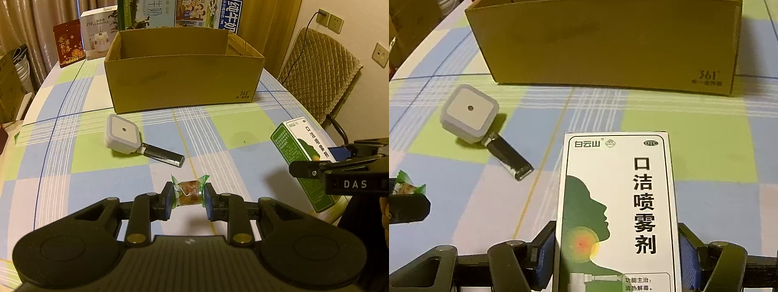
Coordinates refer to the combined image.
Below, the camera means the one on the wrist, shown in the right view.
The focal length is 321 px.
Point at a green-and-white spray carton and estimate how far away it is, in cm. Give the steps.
Position in the image: (618, 220)
Edges: (555, 228), (677, 226)
Size in the image = sqrt((677 - 555)**2 + (228 - 226)**2) = 122 px
True size ~ 4.9 cm
Depth = focal length * true size / size in the image = 321 * 4.9 / 122 = 12.9 cm
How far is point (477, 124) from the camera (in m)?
0.355
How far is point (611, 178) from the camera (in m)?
0.138
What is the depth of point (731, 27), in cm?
30.1
